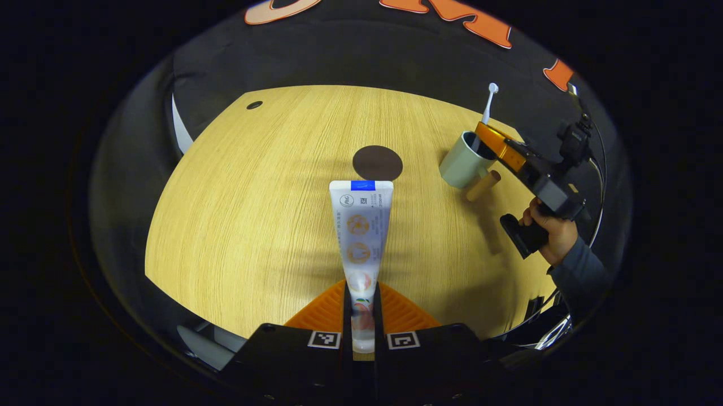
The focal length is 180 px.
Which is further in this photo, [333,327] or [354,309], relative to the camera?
[354,309]

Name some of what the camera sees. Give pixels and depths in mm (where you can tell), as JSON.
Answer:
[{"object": "white toothpaste tube", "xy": [361, 225], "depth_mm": 103}, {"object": "wooden desktop", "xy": [254, 214], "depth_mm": 265}, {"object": "dark round coaster", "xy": [377, 162], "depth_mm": 327}, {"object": "pale green cup", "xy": [464, 162], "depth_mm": 259}, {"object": "white toothbrush", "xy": [488, 102]}]

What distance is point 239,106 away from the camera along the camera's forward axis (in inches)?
16.55

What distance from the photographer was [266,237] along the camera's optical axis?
0.25 meters

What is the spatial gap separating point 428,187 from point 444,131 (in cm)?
22.8

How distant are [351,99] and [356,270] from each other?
0.51m

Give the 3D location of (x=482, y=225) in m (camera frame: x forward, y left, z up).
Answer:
(0.279, -0.225, -0.043)

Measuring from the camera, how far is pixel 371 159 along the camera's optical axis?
0.33m

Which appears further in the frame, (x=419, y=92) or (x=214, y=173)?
(x=419, y=92)

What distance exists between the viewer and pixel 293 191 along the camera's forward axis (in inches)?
11.47

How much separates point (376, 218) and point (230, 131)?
50.7 centimetres

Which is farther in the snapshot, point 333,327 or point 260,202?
point 260,202

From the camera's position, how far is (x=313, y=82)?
445 millimetres

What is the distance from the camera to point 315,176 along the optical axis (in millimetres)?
309

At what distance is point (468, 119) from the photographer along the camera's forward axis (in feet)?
1.46

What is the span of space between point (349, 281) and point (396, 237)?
16.0cm

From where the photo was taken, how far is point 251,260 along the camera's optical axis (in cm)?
22.9

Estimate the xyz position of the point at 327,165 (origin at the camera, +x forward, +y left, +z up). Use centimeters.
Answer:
(32.2, 6.1, 8.4)
